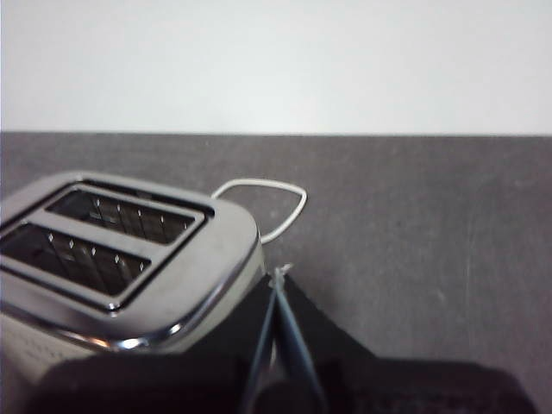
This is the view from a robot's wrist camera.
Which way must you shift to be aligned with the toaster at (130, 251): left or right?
left
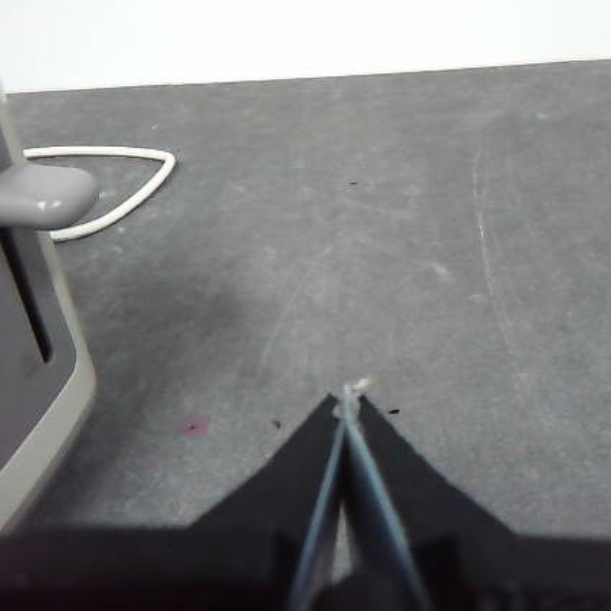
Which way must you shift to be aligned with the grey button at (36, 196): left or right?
left
